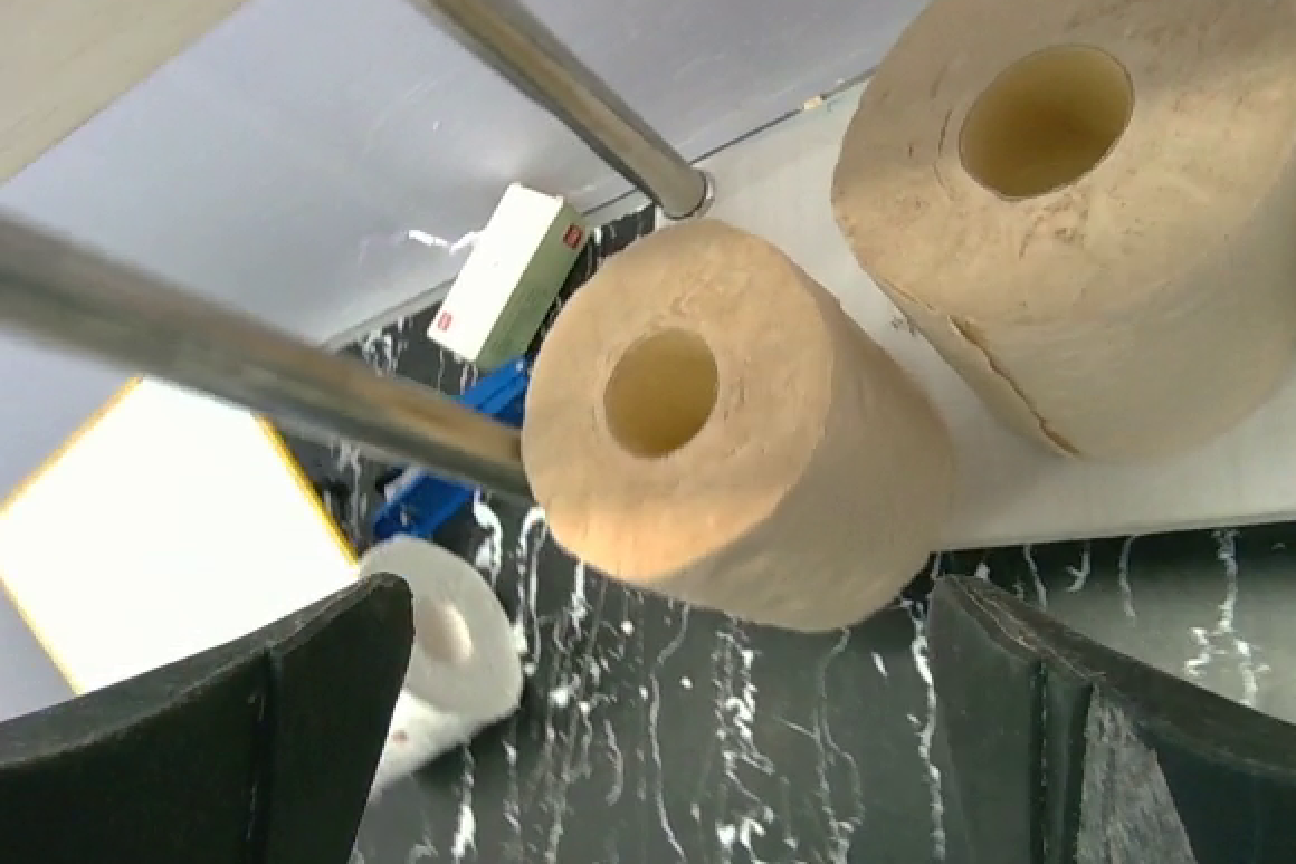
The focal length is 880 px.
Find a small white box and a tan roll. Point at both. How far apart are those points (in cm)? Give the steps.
Small white box: pixel (494, 311), depth ≈ 52.8 cm
Tan roll: pixel (731, 452), depth ≈ 24.1 cm
Gap across the image ≈ 16.9 cm
Depth gap = 52.8 − 24.1 = 28.7 cm
Straight-line distance = √(gap across the image² + depth gap²) = √(16.9² + 28.7²) = 33.3 cm
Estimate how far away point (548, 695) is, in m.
0.481
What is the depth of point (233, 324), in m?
0.213
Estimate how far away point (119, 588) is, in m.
0.600
